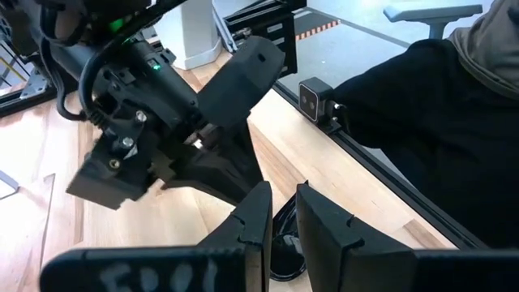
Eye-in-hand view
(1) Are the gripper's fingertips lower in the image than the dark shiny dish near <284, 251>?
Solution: No.
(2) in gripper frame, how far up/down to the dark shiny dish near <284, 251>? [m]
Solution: 0.112 m down.
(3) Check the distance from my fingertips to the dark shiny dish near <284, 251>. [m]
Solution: ~0.146 m.
